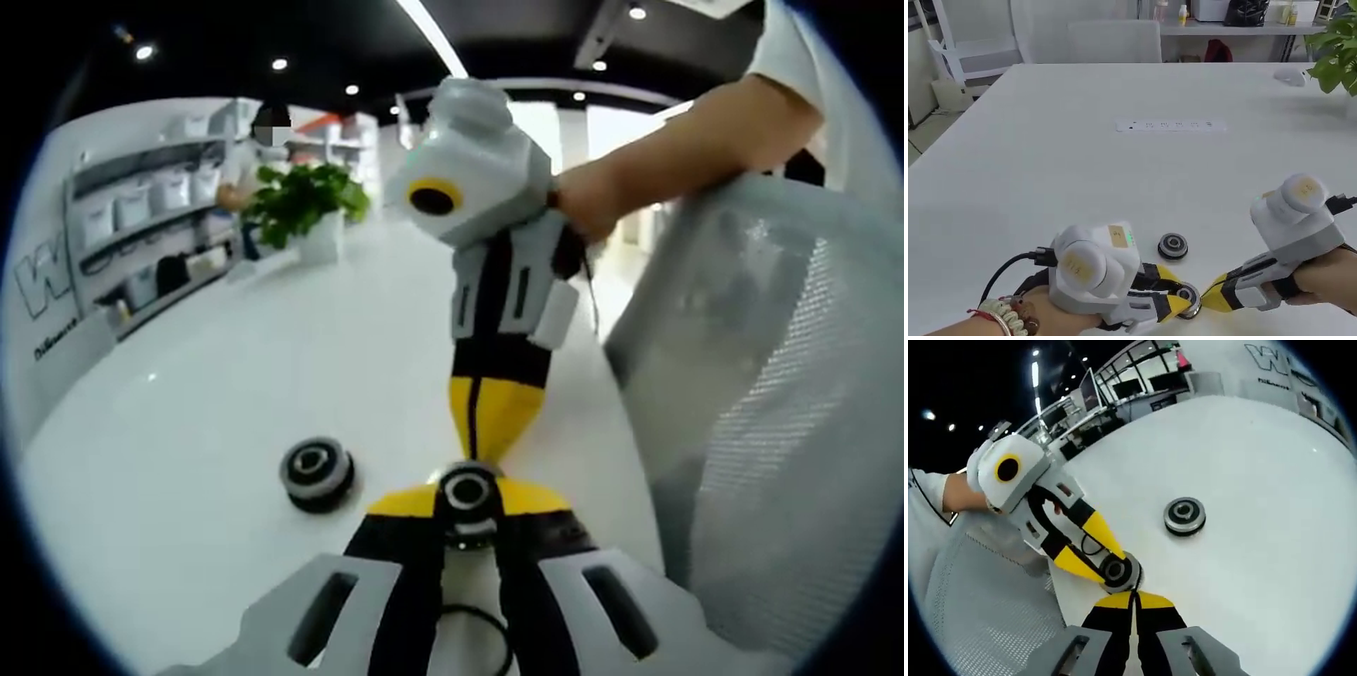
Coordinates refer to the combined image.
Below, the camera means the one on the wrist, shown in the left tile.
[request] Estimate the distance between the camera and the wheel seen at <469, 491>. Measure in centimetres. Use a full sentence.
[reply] Looking through the camera, the wheel seen at <469, 491> is about 12.5 centimeters away.
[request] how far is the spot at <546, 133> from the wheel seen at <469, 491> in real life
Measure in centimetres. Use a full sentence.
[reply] The segment joining the wheel seen at <469, 491> and the spot at <546, 133> has a length of 537.6 centimeters.
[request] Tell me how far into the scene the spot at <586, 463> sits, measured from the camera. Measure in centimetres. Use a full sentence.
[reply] From where the picture was taken, the spot at <586, 463> is about 14.8 centimeters away.
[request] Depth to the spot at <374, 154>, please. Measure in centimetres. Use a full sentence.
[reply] The camera is separated from the spot at <374, 154> by 393.2 centimeters.
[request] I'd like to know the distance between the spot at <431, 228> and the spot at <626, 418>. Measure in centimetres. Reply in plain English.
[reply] Straight-line distance, the spot at <431, 228> to the spot at <626, 418>: 16.9 centimeters.
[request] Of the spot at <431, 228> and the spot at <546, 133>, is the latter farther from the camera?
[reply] Yes
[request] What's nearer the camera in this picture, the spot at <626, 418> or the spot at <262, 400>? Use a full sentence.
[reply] For the spot at <626, 418> versus the spot at <262, 400>, closer to the camera is the spot at <626, 418>.
